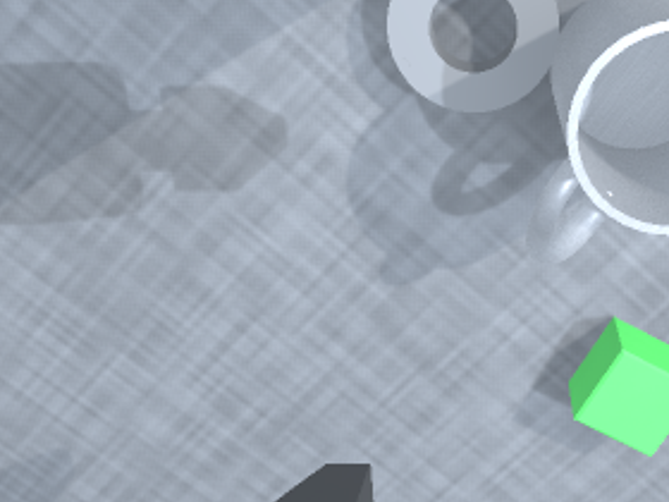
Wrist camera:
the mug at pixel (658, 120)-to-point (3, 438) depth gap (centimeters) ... 11
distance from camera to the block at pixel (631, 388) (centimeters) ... 34
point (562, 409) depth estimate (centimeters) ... 39
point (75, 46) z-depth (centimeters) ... 36
